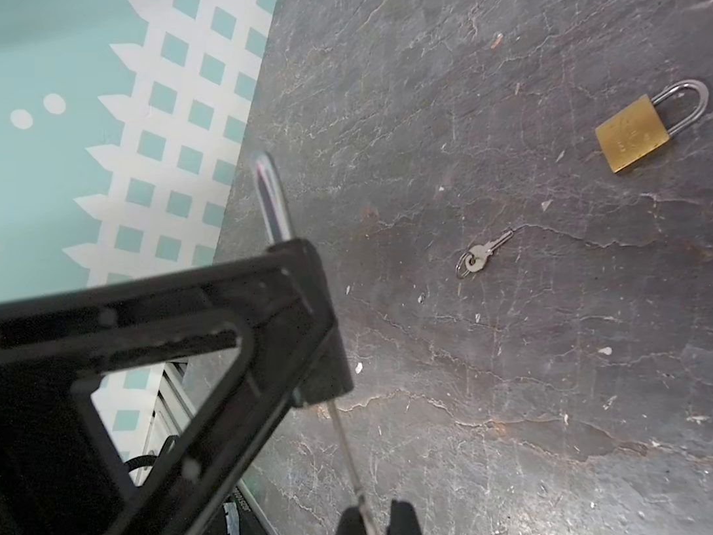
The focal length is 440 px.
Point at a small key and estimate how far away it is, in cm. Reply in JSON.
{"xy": [476, 257], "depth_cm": 25.7}
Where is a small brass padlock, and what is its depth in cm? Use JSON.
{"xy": [633, 131], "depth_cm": 19.2}
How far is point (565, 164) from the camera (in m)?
0.23
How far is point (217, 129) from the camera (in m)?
0.63
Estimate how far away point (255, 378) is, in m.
0.07
